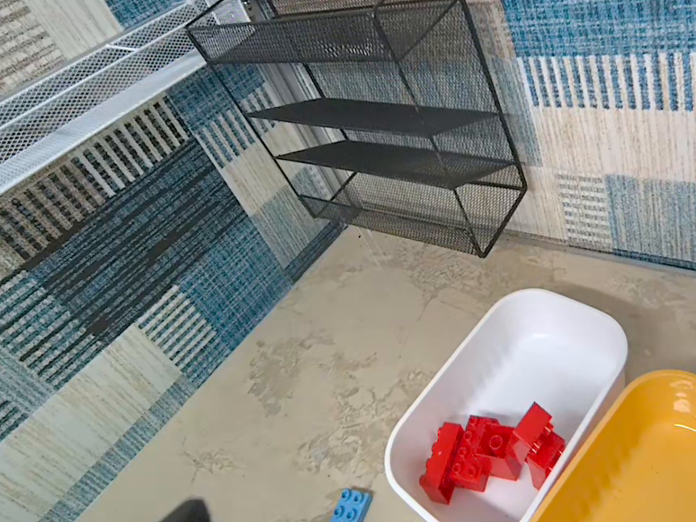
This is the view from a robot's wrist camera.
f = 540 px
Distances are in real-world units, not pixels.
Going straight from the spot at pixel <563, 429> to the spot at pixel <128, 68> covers 65.0cm.
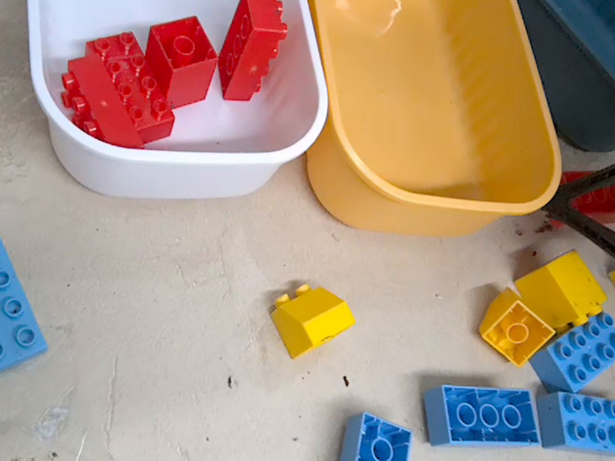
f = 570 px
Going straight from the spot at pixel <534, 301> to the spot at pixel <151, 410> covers 27.6cm.
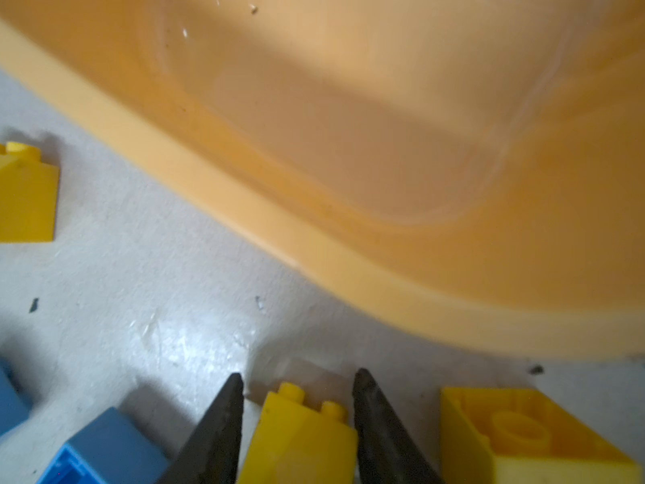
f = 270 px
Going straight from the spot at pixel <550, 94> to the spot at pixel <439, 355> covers 8.7cm.
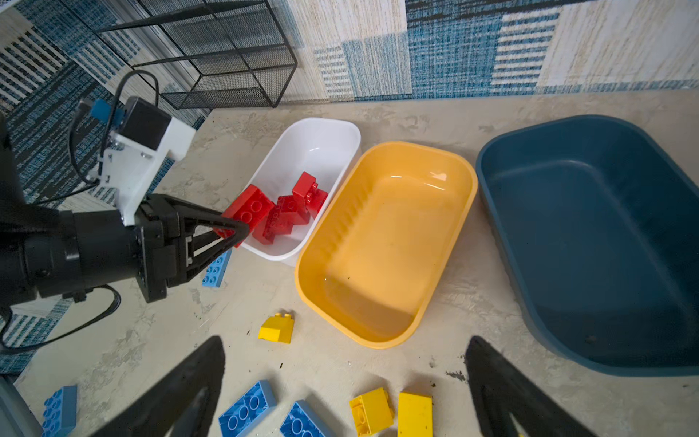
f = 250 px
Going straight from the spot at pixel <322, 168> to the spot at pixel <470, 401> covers 38.5cm.
